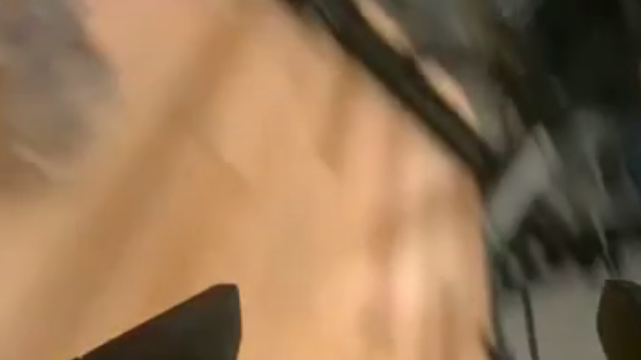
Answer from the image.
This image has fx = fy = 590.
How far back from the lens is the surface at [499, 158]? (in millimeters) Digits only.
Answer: 813
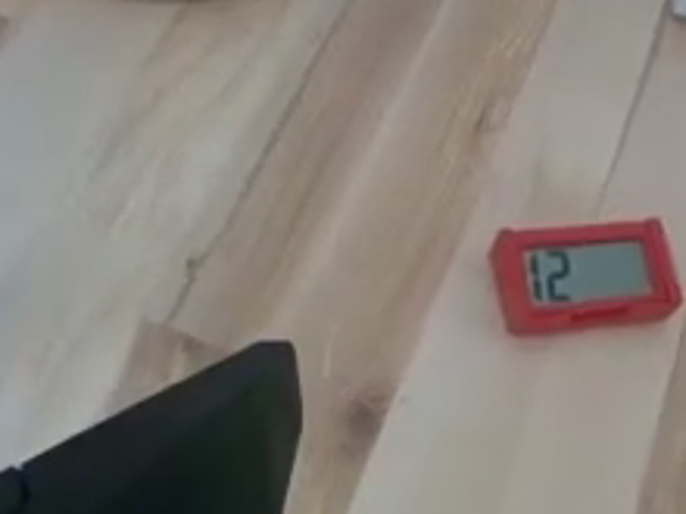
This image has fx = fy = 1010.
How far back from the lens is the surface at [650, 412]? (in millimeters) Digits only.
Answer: 344
